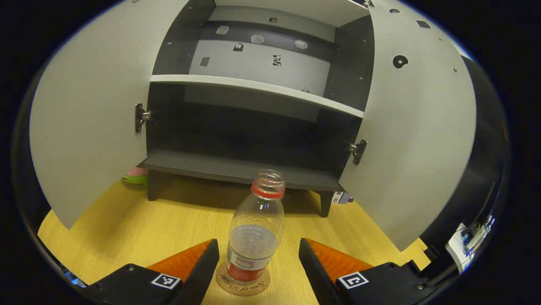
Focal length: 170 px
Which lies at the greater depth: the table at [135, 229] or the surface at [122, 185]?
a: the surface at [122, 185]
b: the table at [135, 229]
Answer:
a: the surface at [122, 185]
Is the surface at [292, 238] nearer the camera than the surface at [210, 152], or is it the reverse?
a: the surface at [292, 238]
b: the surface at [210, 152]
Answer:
a: the surface at [292, 238]
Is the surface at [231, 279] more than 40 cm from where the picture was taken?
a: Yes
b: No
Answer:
b: No
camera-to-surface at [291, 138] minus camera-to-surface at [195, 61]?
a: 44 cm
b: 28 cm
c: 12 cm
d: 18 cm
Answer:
d: 18 cm
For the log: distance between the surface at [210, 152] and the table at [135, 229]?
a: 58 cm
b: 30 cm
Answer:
b: 30 cm
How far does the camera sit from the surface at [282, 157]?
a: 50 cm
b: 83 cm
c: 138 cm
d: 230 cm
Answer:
a: 50 cm
